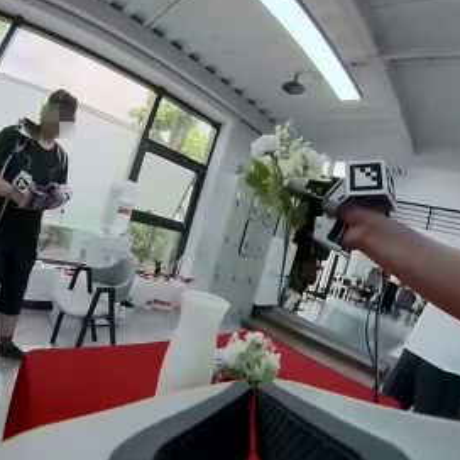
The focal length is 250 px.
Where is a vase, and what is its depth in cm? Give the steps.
Location: (195, 342)
Opposite edges: (170, 340), (215, 351)
Size in the image = sqrt((215 - 170)^2 + (351 - 340)^2) = 46 px
True size ≈ 7.4 cm
Depth = focal length * true size / size in the image = 250 * 7.4 / 46 = 40.2 cm
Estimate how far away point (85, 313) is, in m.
1.403
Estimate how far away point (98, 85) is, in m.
2.165
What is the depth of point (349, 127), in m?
3.013
